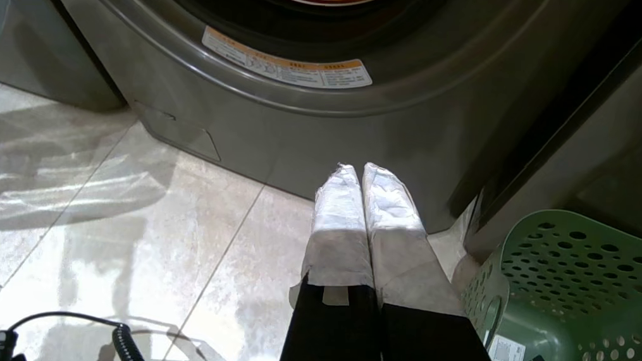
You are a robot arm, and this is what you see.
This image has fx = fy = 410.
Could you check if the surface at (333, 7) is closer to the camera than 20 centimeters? nope
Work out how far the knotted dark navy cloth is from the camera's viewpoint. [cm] no knotted dark navy cloth in this image
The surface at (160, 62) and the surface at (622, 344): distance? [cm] 79.2 centimeters
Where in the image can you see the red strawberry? red strawberry not visible
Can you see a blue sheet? nope
